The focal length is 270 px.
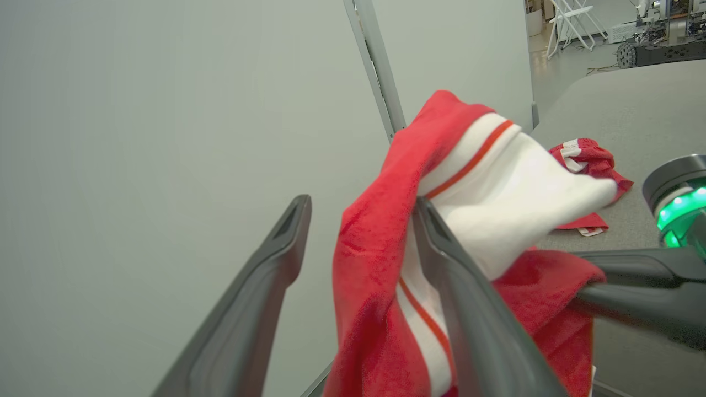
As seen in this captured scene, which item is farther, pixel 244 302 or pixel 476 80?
pixel 476 80

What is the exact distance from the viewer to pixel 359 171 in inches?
26.78

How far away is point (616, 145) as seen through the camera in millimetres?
544

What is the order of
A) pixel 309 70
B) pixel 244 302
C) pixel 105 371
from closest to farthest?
pixel 244 302
pixel 105 371
pixel 309 70

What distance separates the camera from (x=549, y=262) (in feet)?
0.414

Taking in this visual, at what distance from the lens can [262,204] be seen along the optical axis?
1.726 feet

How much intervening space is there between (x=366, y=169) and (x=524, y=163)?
1.891 feet

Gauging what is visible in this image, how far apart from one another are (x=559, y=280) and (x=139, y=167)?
19.64 inches

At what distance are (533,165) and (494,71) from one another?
3.759 ft

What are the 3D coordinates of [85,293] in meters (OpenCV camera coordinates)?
(-0.387, 0.149, 0.365)

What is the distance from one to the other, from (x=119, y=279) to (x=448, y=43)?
1002mm

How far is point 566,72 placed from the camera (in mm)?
2682

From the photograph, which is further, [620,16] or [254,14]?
[620,16]

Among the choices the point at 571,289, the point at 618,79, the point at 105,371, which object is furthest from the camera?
the point at 618,79

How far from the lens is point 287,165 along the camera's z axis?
1.808ft

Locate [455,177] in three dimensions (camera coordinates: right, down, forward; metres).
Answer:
(0.045, -0.006, 0.120)

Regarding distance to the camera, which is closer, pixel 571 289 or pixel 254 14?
pixel 571 289

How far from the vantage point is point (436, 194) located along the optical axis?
0.393 feet

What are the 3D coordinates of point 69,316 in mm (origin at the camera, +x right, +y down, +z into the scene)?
(-405, 180, 355)

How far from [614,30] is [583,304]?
4.158 metres

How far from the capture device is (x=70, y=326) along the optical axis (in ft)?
1.168

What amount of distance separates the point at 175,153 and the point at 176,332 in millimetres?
306

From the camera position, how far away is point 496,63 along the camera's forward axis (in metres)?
1.063
